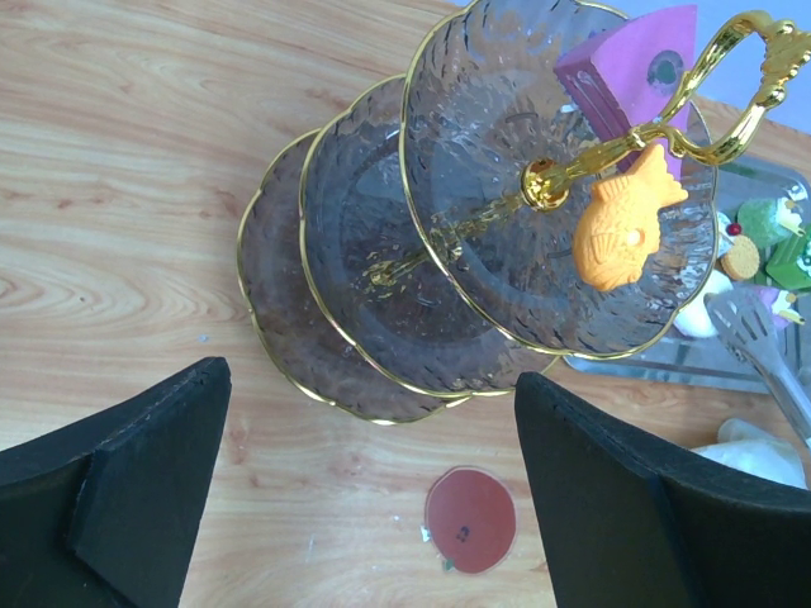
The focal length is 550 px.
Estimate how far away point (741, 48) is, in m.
0.530
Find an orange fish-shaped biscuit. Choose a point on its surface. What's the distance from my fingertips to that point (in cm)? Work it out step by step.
Where the fingertips would meet: at (370, 377), depth ≈ 14.9 cm
Orange fish-shaped biscuit: at (615, 240), depth ≈ 22.7 cm
Ahead = object depth - fingertip depth = 22.7 - 14.9 = 7.8 cm
Right of the fingertips ≈ 10.1 cm
Down from the fingertips ≈ -4.7 cm
Total distance = √(ahead² + right² + down²) = √(7.8² + 10.1² + (-4.7)²) = 13.6 cm
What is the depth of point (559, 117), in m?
0.248
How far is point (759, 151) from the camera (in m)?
0.623
